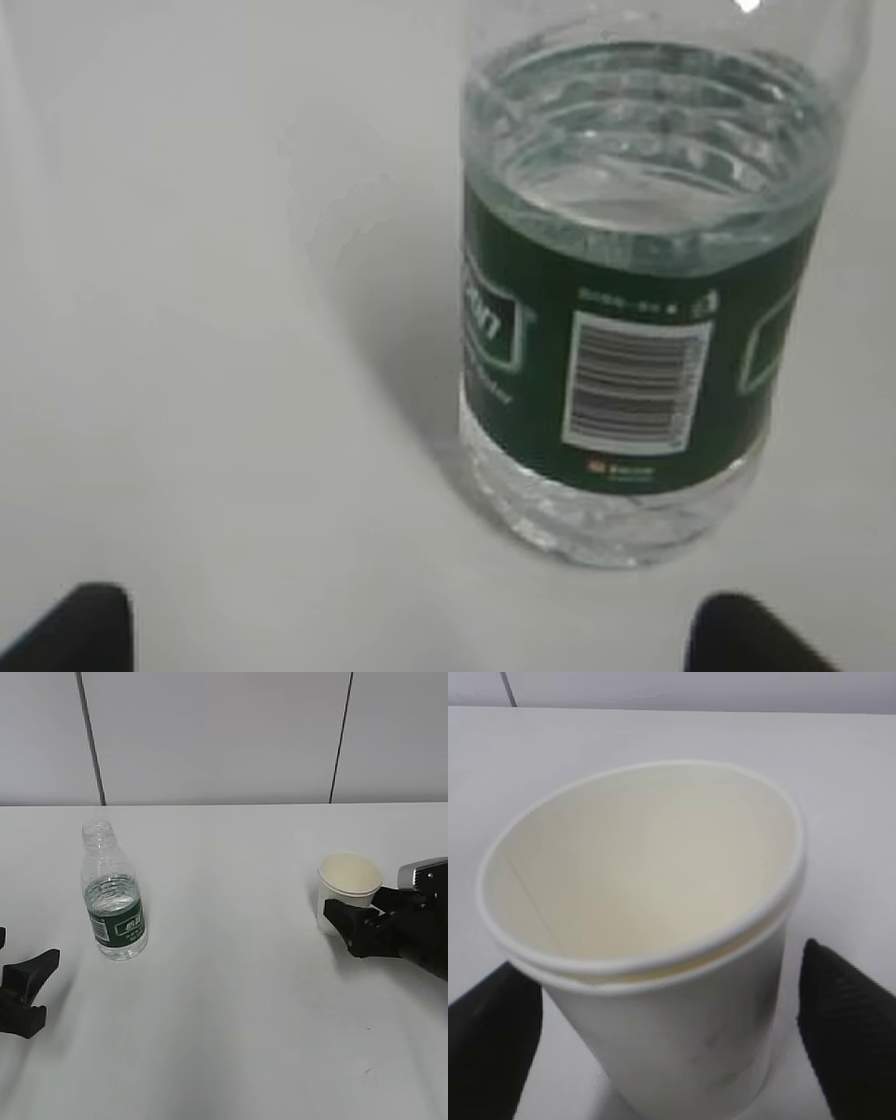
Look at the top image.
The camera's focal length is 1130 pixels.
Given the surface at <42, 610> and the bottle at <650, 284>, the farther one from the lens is the surface at <42, 610>.
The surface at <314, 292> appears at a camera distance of 11 inches.
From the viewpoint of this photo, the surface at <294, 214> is 12 inches away.
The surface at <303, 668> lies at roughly 8 inches from the camera.
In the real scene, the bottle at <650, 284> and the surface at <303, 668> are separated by 4 inches, point to point.
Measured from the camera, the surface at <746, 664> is 4 inches away.
